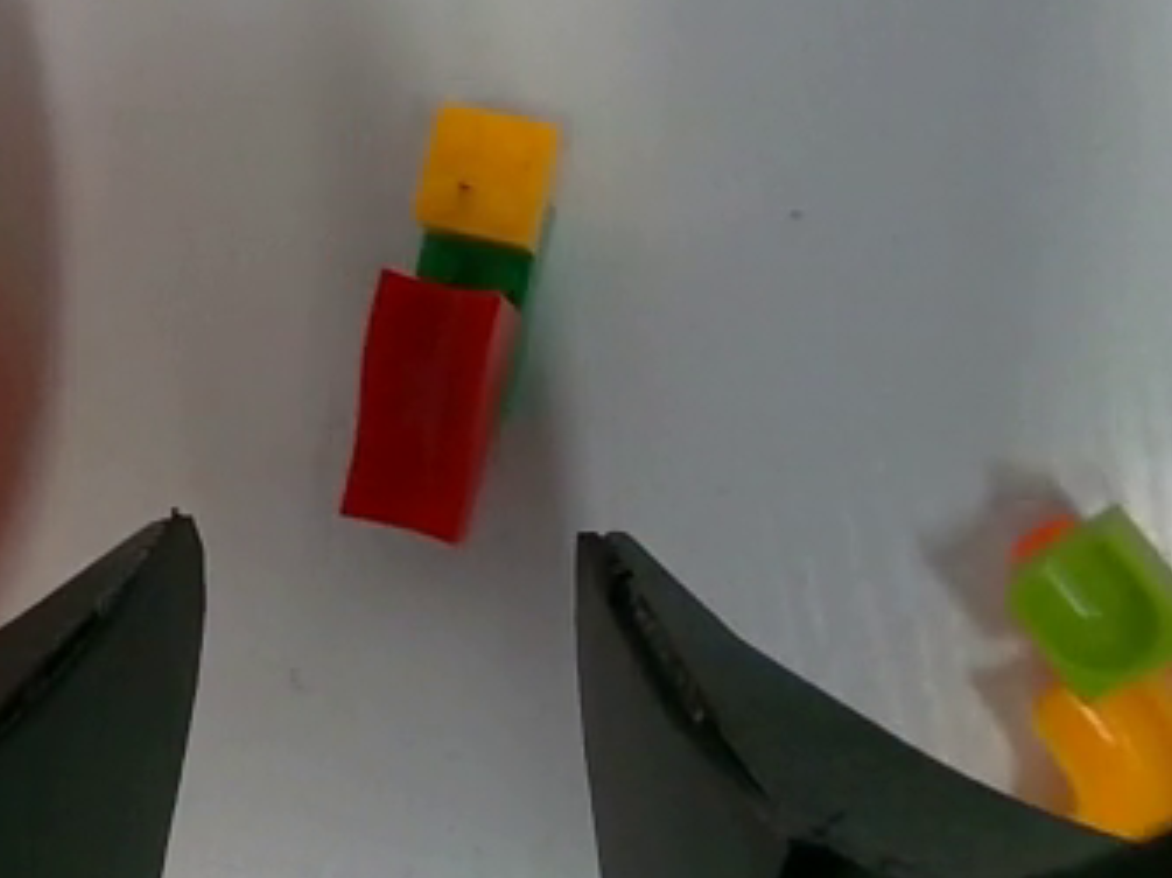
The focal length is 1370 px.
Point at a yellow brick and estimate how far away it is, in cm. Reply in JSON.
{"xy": [488, 176], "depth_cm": 17.5}
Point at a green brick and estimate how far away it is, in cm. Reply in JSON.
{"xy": [1100, 599], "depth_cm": 16.1}
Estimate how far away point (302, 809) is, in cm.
20.1
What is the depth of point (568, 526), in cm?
19.3
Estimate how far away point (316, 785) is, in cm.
20.0
